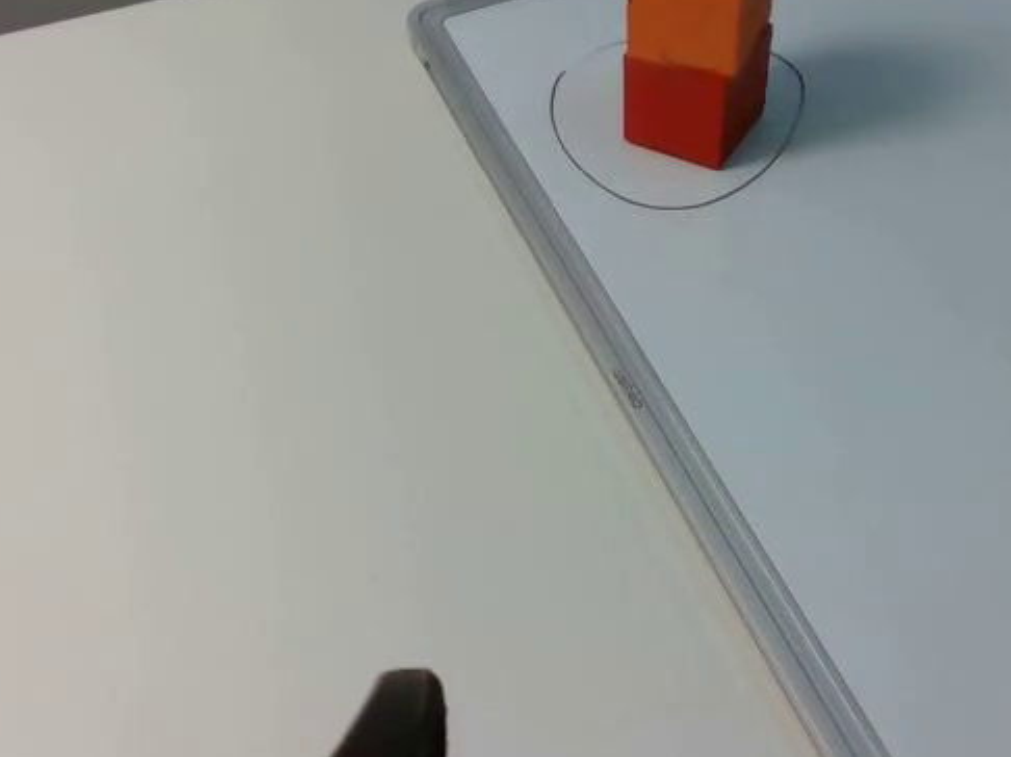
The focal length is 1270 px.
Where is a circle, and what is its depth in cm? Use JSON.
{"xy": [645, 177], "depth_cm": 58.3}
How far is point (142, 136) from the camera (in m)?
0.633
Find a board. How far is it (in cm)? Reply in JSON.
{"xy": [876, 337], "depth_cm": 51.1}
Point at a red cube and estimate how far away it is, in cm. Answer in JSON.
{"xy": [691, 115], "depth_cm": 56.8}
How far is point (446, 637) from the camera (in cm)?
43.6
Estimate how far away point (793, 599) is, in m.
0.437
